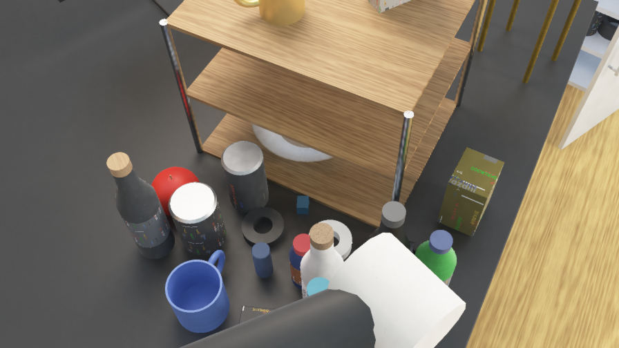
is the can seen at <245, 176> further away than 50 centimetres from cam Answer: Yes
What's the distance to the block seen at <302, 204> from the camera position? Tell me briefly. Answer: 105.0 centimetres, roughly.
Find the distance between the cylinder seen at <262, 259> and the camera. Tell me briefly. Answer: Looks like 94.6 centimetres.
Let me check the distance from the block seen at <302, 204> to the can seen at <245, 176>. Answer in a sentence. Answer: It's about 12.6 centimetres.
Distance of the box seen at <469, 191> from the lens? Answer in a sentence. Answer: It's about 94.1 centimetres away.
